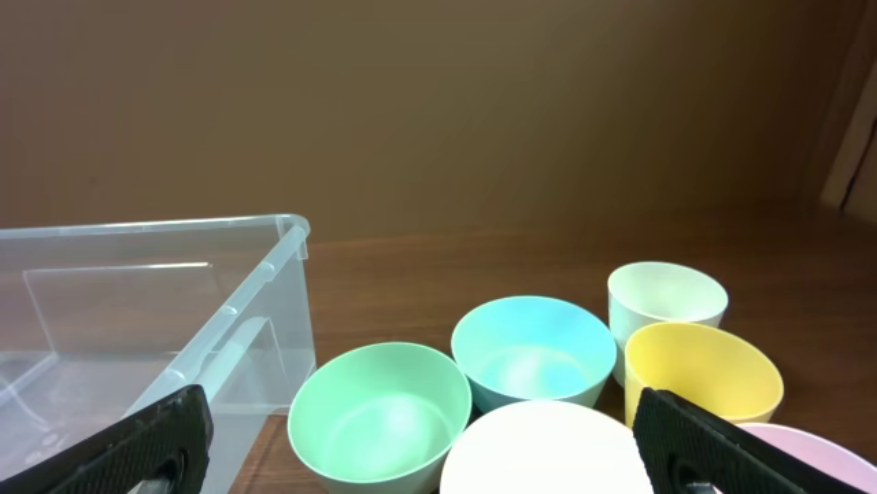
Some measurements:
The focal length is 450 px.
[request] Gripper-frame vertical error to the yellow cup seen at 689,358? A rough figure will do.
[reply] 11 cm down.
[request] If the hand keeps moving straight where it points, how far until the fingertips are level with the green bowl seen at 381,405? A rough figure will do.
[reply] 19 cm.
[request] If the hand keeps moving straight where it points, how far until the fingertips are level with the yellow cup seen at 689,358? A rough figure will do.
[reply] 15 cm.
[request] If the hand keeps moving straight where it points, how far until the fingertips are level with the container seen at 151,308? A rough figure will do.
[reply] 27 cm.
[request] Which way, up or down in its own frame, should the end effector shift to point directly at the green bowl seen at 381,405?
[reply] Down.
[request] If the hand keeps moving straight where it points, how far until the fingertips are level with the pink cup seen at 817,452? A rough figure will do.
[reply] 7 cm.
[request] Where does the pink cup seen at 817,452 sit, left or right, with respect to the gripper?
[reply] Right.
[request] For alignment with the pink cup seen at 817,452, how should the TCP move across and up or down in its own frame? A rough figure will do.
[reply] 17 cm right / 9 cm down.
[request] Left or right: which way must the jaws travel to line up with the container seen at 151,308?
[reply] Left.
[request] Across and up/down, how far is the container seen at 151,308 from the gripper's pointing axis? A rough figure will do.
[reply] 26 cm left / 15 cm down.
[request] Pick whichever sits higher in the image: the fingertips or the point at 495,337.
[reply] The point at 495,337.
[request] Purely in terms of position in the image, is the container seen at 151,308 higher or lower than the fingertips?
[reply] Higher.
